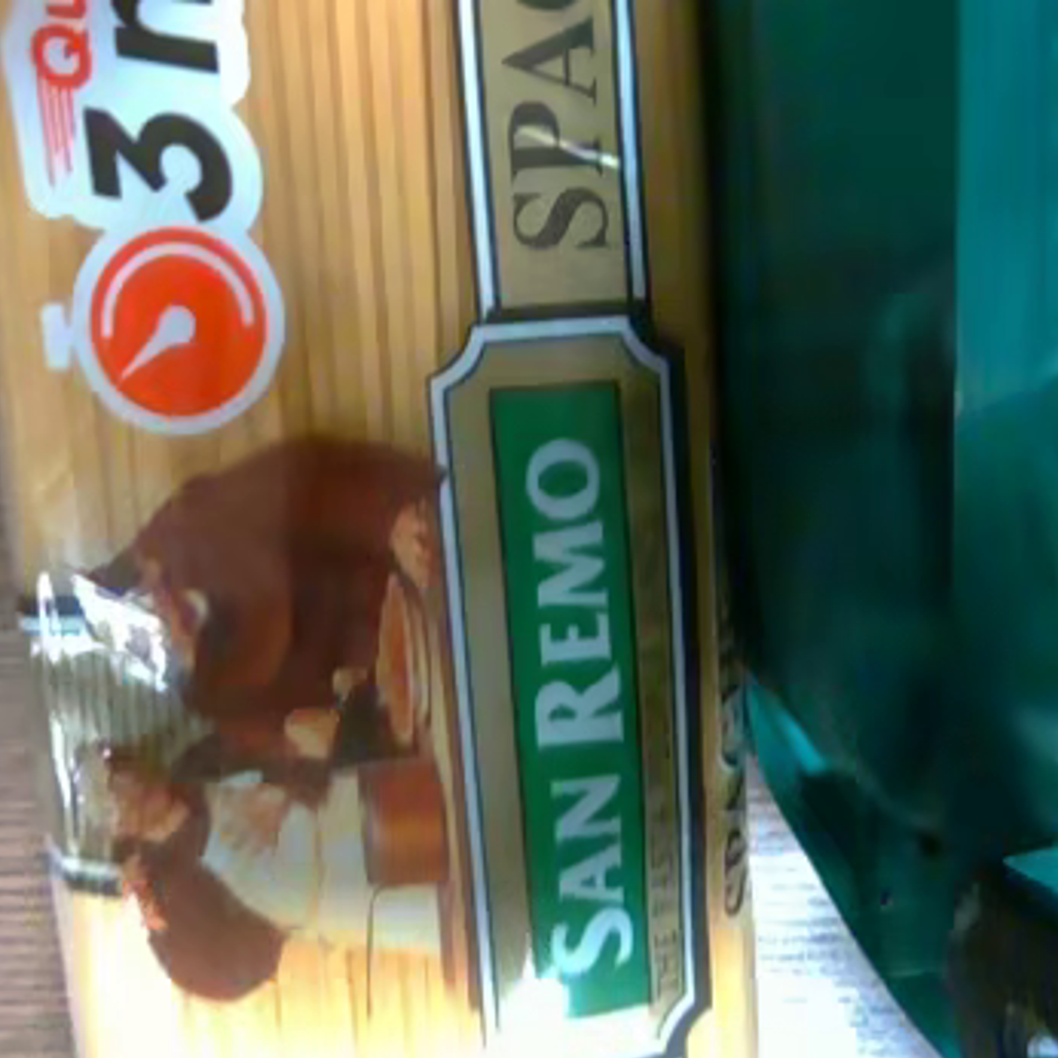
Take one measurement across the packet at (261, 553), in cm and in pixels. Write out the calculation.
Physical span ~ 7.2 cm
Opposite edges: (18, 569), (710, 526)
Apparent span = sqrt((710 - 18)**2 + (569 - 526)**2) = 693 px
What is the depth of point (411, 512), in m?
0.096
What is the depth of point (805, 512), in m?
0.095
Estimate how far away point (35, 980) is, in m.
0.138
